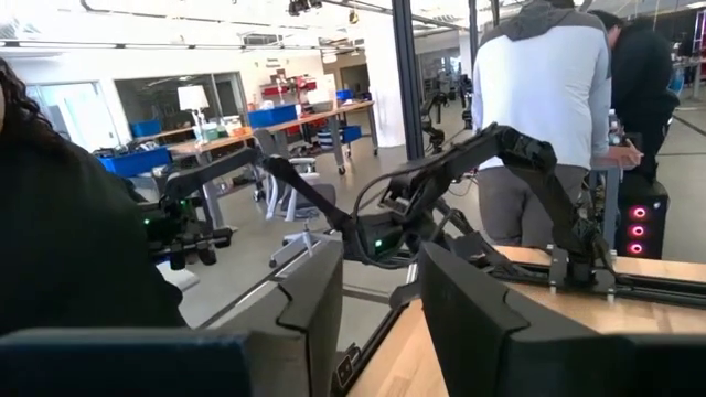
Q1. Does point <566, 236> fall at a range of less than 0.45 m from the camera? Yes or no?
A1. No.

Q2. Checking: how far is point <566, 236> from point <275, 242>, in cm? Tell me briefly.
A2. The real-world distance between point <566, 236> and point <275, 242> is approximately 291.1 cm.

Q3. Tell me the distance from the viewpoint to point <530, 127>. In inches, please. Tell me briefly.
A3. From the viewpoint of this photo, point <530, 127> is 57.1 in away.

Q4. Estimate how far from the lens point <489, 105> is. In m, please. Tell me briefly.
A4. In camera coordinates, point <489, 105> has a depth of 1.573 m.

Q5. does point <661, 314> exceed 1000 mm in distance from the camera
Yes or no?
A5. No.

